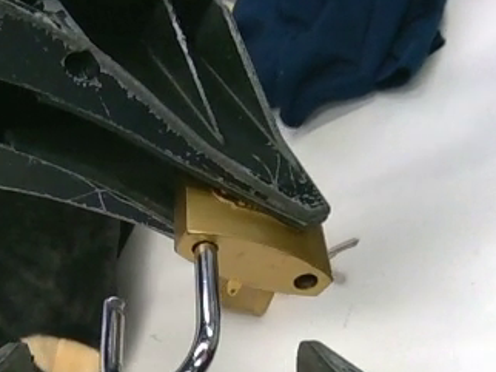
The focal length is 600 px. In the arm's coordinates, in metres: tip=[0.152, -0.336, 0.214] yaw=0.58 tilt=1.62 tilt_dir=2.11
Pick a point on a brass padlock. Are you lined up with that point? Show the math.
Brass padlock: pixel (267, 257)
Going straight down, the gripper lands at: (176, 360)
Error right in the image ≈ 0.022 m
Error up in the image ≈ 0.031 m
Image right, in the arm's axes = (cos(yaw), sin(yaw)) = (cos(0.58), sin(0.58)) = (0.836, 0.548)
Image up, in the arm's axes = (-sin(yaw), cos(yaw)) = (-0.548, 0.836)
Move = error right × image right + error up × image up = 0.022 × (0.836, 0.548) + 0.031 × (-0.548, 0.836) = (0.001, 0.038) m
New position = tip + move = (0.152, -0.336) + (0.001, 0.038) = (0.153, -0.298) m
Length of the move = √(0.001² + 0.038²) = 0.038 m
Lined up (within 0.02 m)? 0.038 ≥ 0.02, so no
